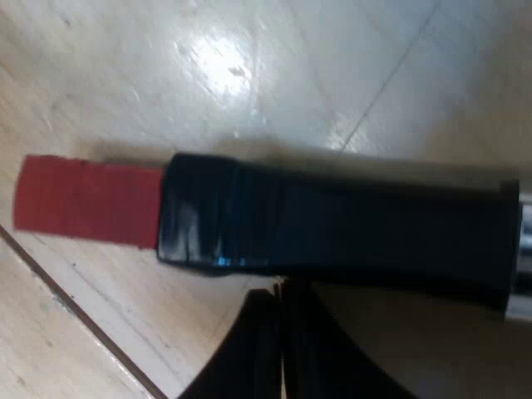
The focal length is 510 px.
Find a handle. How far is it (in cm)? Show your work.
Pixel: (333, 224)
Opposite edges: (334, 281), (343, 177)
Size in the image = √((343 − 334)² + (281 − 177)²) = 104 px
Physical size ≈ 2.1 cm
Distance from the camera = focal length × physical size / size in the image = 510 × 2.1 / 104 = 10.3 cm
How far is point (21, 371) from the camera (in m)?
0.179
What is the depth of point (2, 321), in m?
0.178
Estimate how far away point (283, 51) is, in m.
0.117
